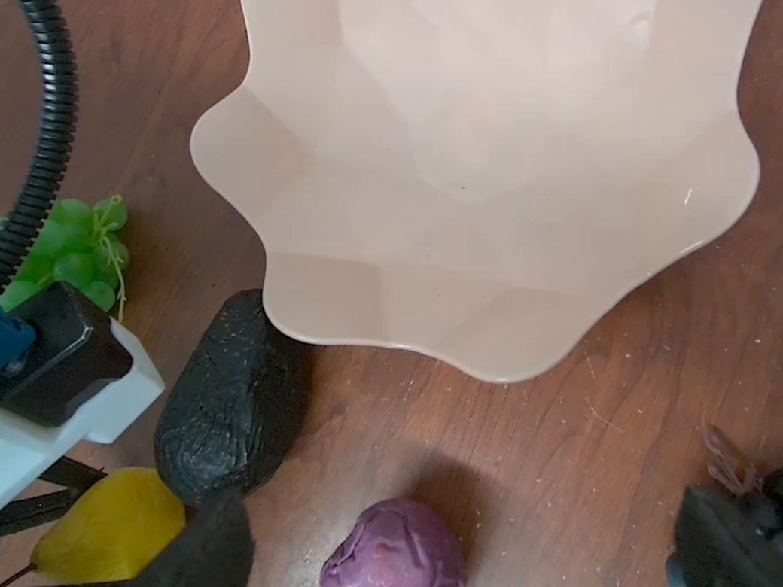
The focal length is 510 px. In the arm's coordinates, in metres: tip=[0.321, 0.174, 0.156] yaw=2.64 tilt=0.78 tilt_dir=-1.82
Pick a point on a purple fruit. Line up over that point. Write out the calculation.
Purple fruit: at (394, 575)
Going straight down, the gripper lands at: (536, 438)
Offset right in the picture: about -0.049 m
Offset up in the picture: about -0.041 m
Picture right, in the arm's axes = (cos(yaw), sin(yaw)) = (cos(2.64), sin(2.64)) = (-0.877, 0.481)
Picture up, in the arm's axes = (-sin(yaw), cos(yaw)) = (-0.481, -0.877)
Move = offset right * picture right + offset up * picture up = -0.049 * (-0.877, 0.481) + (-0.041) * (-0.481, -0.877) = (0.063, 0.012) m
Goal = tip + move = (0.321, 0.174) + (0.063, 0.012) = (0.384, 0.186) m
Distance to move = sqrt(0.063^2 + 0.012^2) = 0.064 m
Lined up to begin with (within 0.02 m)? 0.064 >= 0.02, so no
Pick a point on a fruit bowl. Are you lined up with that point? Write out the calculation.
Fruit bowl: at (474, 146)
Going straight down, the gripper lands at: (536, 438)
Offset right in the picture: about -0.027 m
Offset up in the picture: about 0.138 m
Picture right, in the arm's axes = (cos(yaw), sin(yaw)) = (cos(2.64), sin(2.64)) = (-0.877, 0.481)
Picture up, in the arm's axes = (-sin(yaw), cos(yaw)) = (-0.481, -0.877)
Move = offset right * picture right + offset up * picture up = -0.027 * (-0.877, 0.481) + 0.138 * (-0.481, -0.877) = (-0.043, -0.134) m
Goal = tip + move = (0.321, 0.174) + (-0.043, -0.134) = (0.278, 0.040) m
Distance to move = sqrt((-0.043)^2 + (-0.134)^2) = 0.141 m
Lined up (within 0.02 m)? 0.141 >= 0.02, so no
